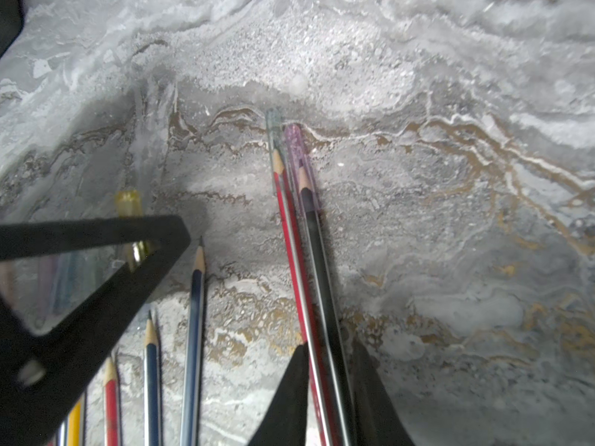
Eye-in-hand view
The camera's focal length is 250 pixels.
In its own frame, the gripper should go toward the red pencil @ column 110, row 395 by fourteen centimetres to the left and seven centimetres down.
